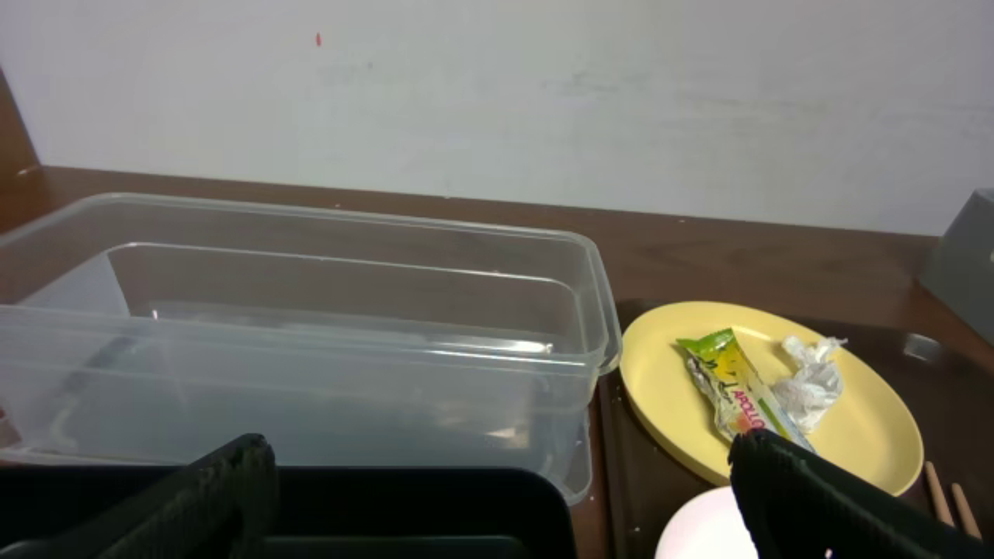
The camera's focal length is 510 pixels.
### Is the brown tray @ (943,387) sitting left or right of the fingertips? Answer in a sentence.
To center on the brown tray @ (943,387), the arm must translate right.

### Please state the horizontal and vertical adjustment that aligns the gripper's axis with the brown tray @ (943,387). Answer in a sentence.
The sideways and vertical offset from the gripper's axis to the brown tray @ (943,387) is 33.2 centimetres right and 16.5 centimetres down.

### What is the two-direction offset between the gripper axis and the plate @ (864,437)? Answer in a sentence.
To center the plate @ (864,437) on the tool axis, the gripper moves 23.1 centimetres right and 15.7 centimetres down.

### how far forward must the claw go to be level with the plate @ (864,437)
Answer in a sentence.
In the pointing direction, the distance still to close between the jaws and the plate @ (864,437) is 17.1 centimetres.

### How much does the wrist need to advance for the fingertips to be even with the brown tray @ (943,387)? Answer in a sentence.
In the pointing direction, the distance still to close between the jaws and the brown tray @ (943,387) is 23.1 centimetres.

